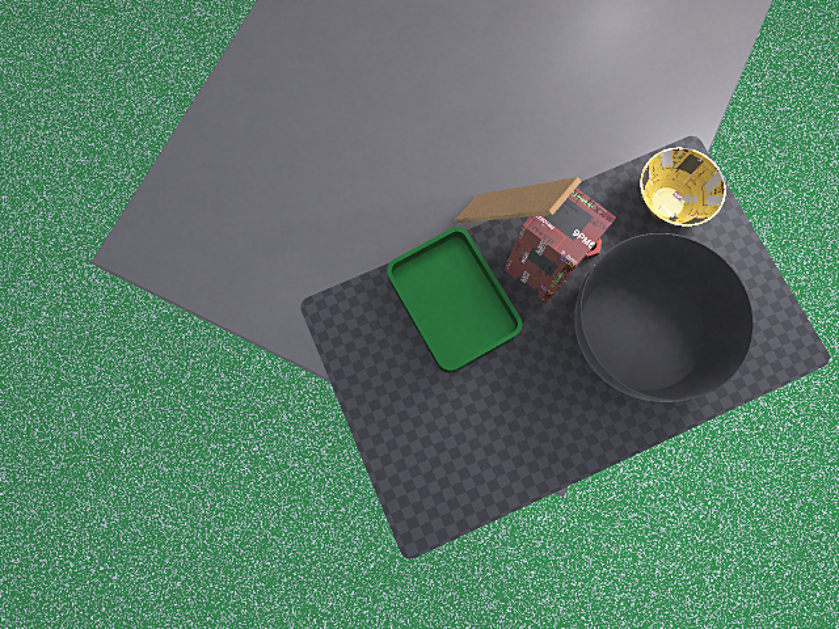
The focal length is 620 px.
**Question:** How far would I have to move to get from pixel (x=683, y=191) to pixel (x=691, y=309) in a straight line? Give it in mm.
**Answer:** 141

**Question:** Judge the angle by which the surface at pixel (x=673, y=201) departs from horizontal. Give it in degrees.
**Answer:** 0

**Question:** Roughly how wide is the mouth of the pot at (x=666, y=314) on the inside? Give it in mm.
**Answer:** 169

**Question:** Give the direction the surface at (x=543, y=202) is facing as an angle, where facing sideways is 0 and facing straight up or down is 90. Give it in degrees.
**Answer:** 29

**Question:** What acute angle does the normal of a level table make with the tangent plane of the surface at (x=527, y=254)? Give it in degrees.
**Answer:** 0

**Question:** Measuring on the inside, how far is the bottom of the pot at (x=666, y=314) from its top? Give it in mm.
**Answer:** 71

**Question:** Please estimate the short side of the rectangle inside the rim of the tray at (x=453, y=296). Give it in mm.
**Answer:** 92

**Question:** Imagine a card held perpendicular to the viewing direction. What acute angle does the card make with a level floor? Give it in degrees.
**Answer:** 13

